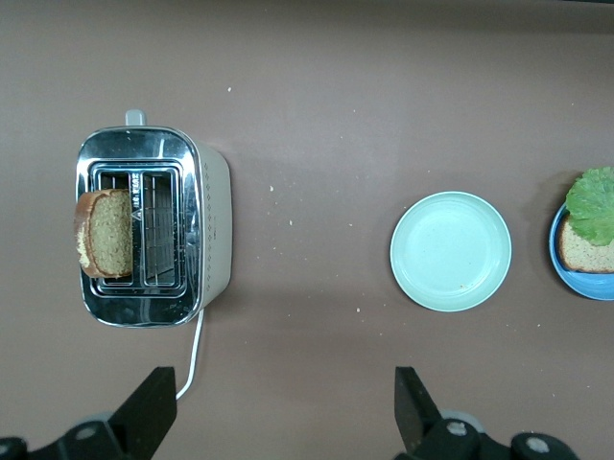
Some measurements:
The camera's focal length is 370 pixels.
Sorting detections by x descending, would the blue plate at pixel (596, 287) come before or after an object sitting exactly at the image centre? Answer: before
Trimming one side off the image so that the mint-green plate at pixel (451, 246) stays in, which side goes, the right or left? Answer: left
